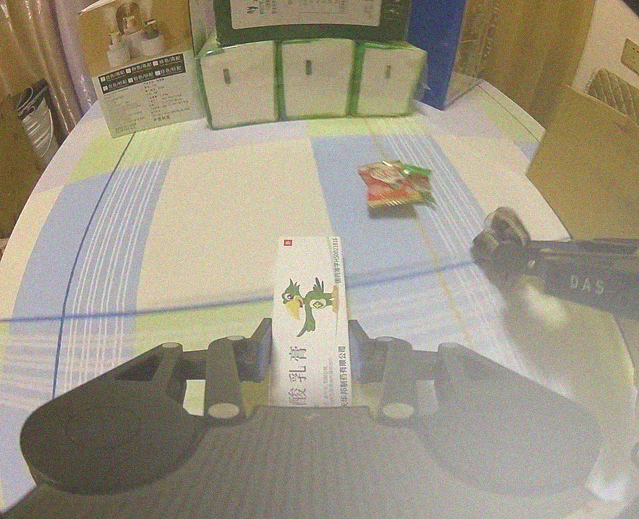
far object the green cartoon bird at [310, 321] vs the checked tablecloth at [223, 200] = the checked tablecloth
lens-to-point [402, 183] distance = 224 millimeters
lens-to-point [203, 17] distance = 250 millimeters
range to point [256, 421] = 58 millimeters
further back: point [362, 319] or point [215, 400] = point [362, 319]
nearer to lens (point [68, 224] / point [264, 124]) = point [68, 224]
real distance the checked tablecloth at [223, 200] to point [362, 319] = 148 millimeters
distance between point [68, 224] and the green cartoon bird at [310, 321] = 258 millimeters
